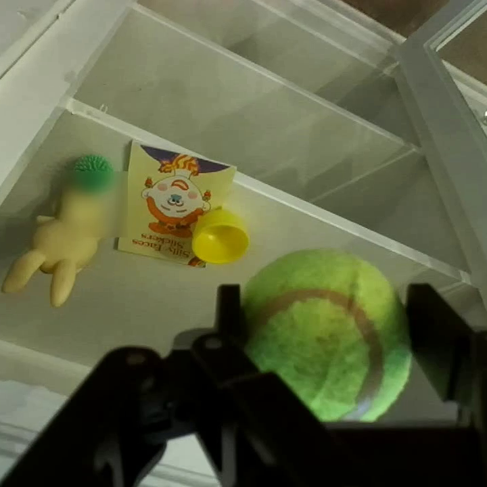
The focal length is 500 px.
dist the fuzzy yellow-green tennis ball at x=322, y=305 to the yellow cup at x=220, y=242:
36.2 centimeters
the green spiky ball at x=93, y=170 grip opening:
3.7 centimeters
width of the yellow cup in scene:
5.5 centimeters
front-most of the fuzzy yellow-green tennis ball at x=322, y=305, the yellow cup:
the fuzzy yellow-green tennis ball
